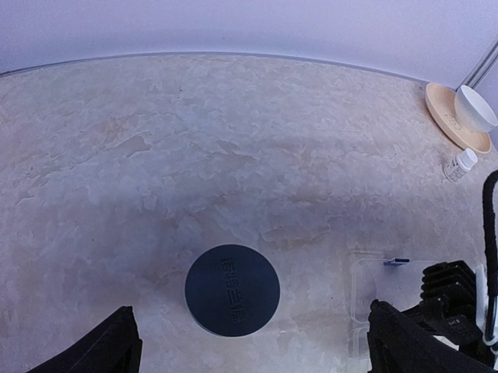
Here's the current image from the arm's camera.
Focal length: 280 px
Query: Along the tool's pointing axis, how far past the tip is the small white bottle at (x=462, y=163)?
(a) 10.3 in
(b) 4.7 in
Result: a
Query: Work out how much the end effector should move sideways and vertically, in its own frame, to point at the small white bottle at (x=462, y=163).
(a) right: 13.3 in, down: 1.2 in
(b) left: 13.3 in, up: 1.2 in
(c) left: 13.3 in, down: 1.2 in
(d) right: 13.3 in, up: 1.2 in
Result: a
